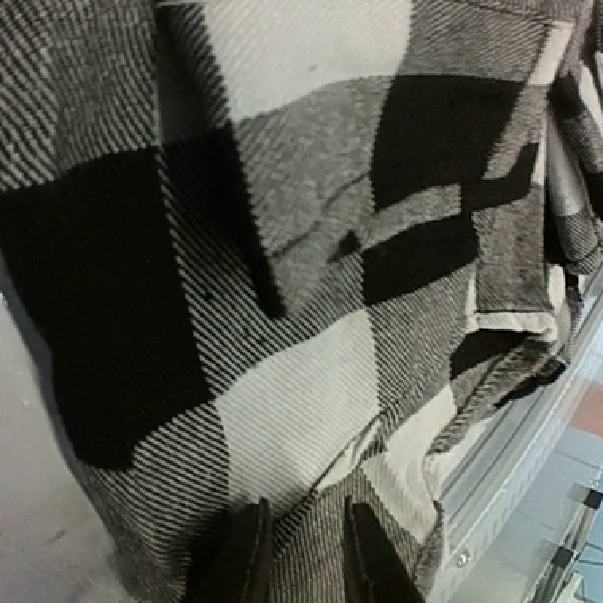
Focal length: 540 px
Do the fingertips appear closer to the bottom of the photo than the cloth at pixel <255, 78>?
Yep

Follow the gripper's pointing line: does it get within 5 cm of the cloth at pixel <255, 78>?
Nope

